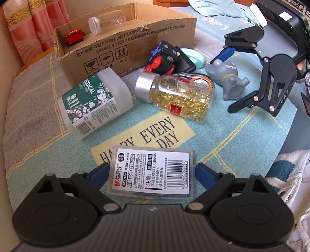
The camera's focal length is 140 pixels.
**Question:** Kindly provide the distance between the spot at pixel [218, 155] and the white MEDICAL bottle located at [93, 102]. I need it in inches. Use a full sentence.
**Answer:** As the crow flies, the spot at pixel [218, 155] to the white MEDICAL bottle located at [93, 102] is 6.2 in.

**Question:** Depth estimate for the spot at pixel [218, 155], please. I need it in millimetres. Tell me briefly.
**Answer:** The spot at pixel [218, 155] sits 160 mm from the camera.

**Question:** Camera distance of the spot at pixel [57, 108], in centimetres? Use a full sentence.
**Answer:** The camera is separated from the spot at pixel [57, 108] by 18.9 cm.

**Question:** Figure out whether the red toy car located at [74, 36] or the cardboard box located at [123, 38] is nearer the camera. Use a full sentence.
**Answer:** When the cardboard box located at [123, 38] and the red toy car located at [74, 36] are compared by distance to the camera, the closer is the cardboard box.

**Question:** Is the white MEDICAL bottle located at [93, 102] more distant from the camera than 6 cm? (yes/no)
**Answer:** yes

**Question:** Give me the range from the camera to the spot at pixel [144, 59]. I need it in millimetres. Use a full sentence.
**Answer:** The distance between the lens and the spot at pixel [144, 59] is 224 mm.

